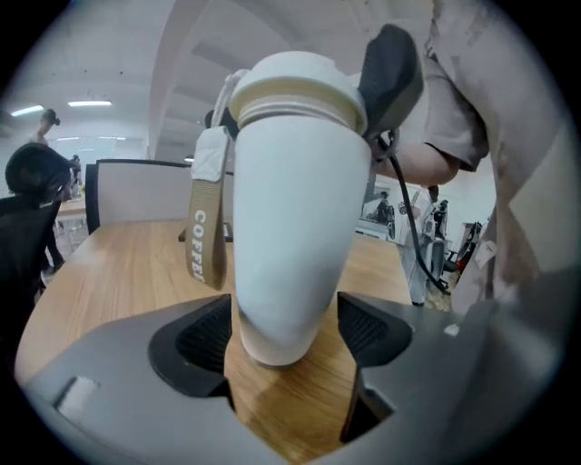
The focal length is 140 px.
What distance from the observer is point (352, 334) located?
0.211 ft

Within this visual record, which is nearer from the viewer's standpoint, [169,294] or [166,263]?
[169,294]

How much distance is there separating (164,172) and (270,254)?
26.66 inches

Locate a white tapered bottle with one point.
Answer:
(290,210)

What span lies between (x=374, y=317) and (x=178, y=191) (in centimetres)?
72.4

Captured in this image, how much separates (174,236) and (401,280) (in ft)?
2.109

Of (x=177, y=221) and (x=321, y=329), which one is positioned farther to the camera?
(x=177, y=221)

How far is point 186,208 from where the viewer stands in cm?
54.9

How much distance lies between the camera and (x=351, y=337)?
0.213ft

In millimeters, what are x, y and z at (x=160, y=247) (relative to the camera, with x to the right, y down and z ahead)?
(-312, 42, 263)

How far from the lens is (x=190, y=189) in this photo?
540 millimetres

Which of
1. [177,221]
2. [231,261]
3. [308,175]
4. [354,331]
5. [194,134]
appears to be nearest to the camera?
[308,175]

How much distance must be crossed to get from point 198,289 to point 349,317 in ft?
0.672

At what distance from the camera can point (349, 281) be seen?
0.264 meters

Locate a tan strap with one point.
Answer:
[206,239]

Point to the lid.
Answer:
[295, 86]

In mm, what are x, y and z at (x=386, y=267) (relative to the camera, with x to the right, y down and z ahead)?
(299, 113, 353)

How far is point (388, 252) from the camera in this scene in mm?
511

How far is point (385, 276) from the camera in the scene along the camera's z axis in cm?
29.5

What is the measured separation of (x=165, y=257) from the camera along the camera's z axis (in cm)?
23.1
